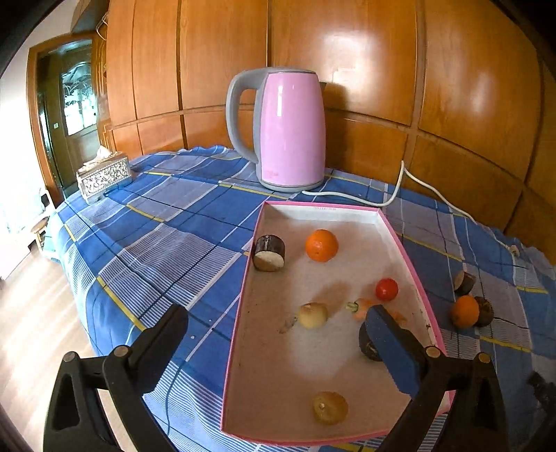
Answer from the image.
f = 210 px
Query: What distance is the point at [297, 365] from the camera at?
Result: It's roughly 15.9 centimetres from the lens.
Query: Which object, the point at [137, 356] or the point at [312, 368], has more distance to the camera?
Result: My answer is the point at [312, 368].
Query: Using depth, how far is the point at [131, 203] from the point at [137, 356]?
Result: Roughly 45.7 centimetres.
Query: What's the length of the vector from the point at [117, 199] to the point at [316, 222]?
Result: They're about 47.7 centimetres apart.
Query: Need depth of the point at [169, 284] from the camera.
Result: It's 22.6 centimetres away.
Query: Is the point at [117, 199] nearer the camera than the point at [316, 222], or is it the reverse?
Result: The point at [316, 222] is the nearer one.
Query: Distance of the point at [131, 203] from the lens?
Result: 40.0 centimetres, roughly.
